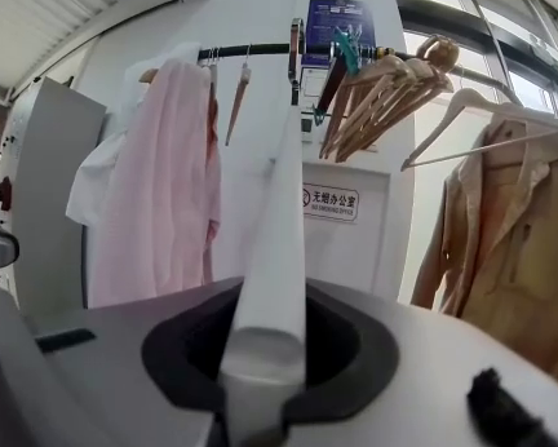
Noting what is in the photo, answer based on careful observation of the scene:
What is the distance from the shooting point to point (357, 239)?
2.127 ft

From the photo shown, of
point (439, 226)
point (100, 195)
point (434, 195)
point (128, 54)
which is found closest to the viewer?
point (100, 195)

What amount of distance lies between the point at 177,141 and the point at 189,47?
378mm

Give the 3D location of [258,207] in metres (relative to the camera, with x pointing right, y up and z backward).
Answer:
(-0.071, 0.056, -0.691)

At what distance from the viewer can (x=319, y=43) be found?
584 mm

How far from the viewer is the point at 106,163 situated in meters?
0.353

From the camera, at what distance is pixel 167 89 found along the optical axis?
0.165m

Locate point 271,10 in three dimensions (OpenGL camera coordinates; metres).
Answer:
(-0.026, 1.060, -0.625)

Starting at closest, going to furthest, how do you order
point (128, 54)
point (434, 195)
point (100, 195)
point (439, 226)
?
point (100, 195) → point (439, 226) → point (434, 195) → point (128, 54)

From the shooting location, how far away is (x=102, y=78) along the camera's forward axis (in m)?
0.848

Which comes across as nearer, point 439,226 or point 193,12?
point 439,226

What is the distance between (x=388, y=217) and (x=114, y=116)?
1.485 metres

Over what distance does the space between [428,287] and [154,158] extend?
743mm

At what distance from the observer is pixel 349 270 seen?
0.660 meters

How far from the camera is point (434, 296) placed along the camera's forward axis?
0.521 metres

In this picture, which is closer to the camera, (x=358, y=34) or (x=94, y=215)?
(x=94, y=215)

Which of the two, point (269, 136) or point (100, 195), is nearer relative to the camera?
point (100, 195)

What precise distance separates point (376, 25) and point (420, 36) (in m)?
0.727

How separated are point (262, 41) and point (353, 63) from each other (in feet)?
2.497

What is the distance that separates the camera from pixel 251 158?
2.244ft

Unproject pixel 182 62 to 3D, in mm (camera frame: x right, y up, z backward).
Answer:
(-118, 189, -168)

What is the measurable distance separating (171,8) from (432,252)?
2005 mm

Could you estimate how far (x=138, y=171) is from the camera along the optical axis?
0.541ft
